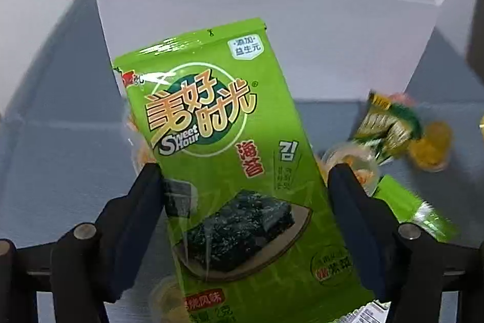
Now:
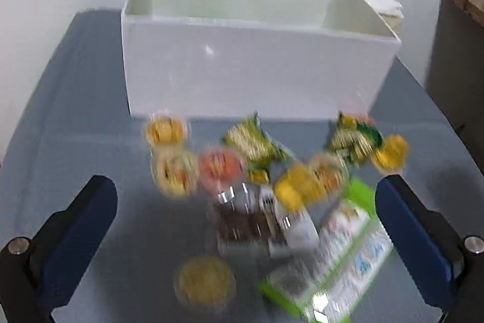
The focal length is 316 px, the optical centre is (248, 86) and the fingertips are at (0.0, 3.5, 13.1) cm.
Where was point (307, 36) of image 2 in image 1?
out of view
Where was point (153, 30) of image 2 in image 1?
out of view
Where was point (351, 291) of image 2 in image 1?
out of view
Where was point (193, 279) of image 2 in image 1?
[174, 301]
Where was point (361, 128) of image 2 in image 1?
[396, 111]
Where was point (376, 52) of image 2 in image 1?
[412, 14]
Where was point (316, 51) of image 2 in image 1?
[340, 12]
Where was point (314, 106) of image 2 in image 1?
[340, 83]
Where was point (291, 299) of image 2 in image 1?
out of view
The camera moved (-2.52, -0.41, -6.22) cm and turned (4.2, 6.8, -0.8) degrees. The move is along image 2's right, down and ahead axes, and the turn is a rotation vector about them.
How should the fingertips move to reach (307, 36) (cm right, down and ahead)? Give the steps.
Same point in image 1: out of view, so can't triangulate
Estimated depth ≈ 28.8 cm
Right of the camera = (x - centre x) * depth / focal length = (307 - 248) * 28.8 / 316 = 5.4 cm
Down from the camera = (y - centre y) * depth / focal length = (36 - 86) * 28.8 / 316 = -4.6 cm
From the fingertips = (right, down, depth) - fingertips = (5.4, -4.6, 28.8) - (0.0, 3.5, 13.1) = (5.4, -8.1, 15.7) cm
Would the fingertips close on that exact spot? no
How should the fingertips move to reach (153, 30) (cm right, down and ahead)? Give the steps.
Same point in image 1: out of view, so can't triangulate
Estimated depth ≈ 26.5 cm
Right of the camera ≈ -8.3 cm
Down from the camera ≈ -4.9 cm
From the fingertips = (right, down, depth) - fingertips = (-8.3, -4.9, 26.5) - (0.0, 3.5, 13.1) = (-8.3, -8.4, 13.4) cm
Would the fingertips close on that exact spot? no
